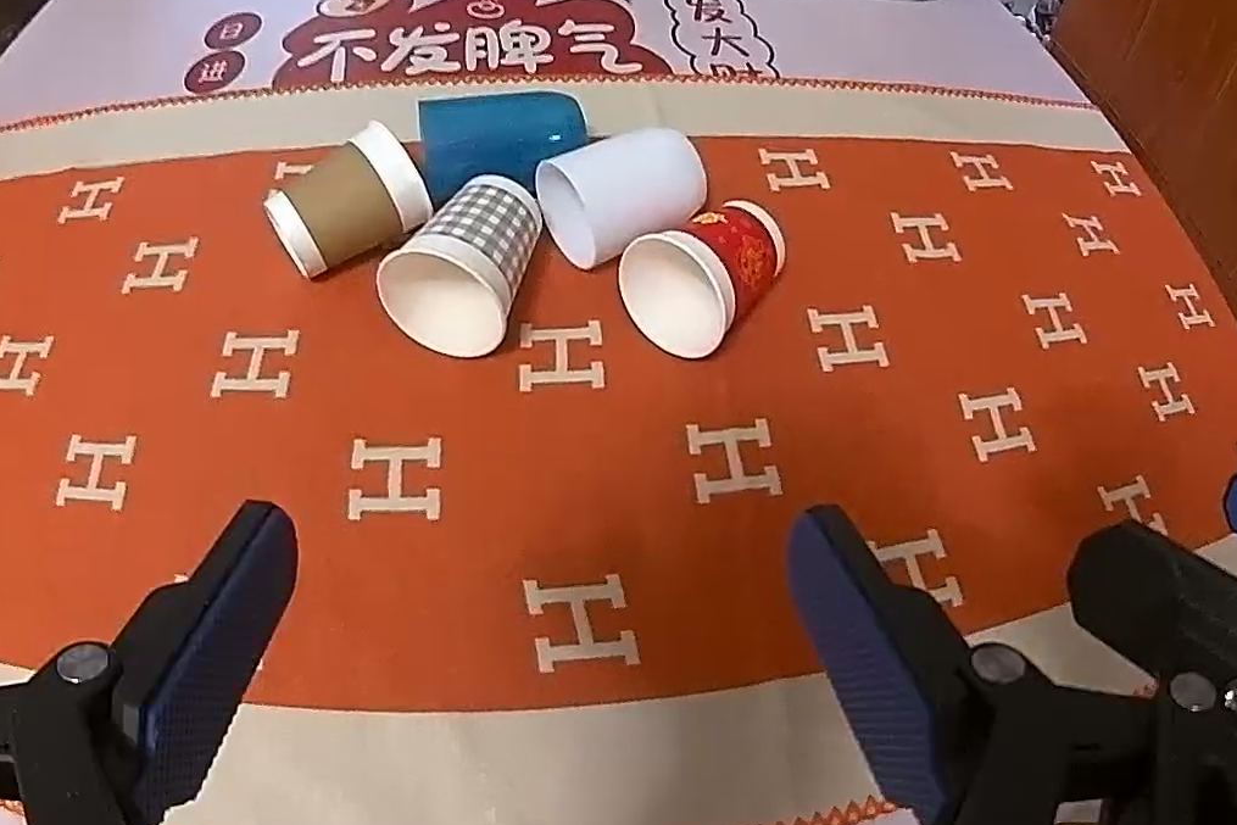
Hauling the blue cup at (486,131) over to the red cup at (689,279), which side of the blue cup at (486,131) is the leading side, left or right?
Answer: right
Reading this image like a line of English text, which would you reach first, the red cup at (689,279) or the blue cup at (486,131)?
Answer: the blue cup
